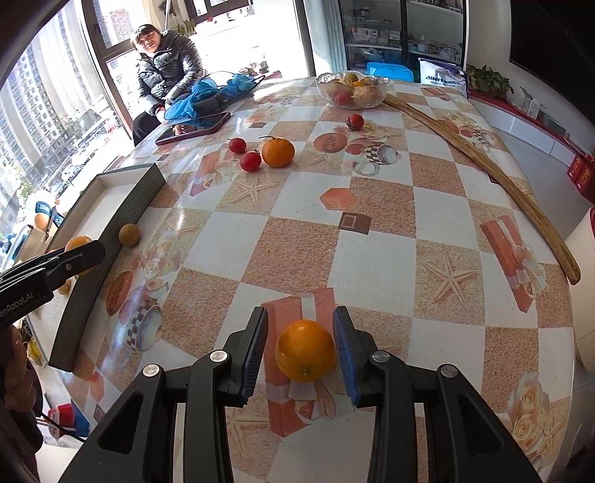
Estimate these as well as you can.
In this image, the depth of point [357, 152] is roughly 24 cm.
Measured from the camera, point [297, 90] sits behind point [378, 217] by 22 cm.
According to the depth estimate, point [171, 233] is 21 cm from the camera.
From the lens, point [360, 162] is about 23 cm away.
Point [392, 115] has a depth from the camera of 29 cm.
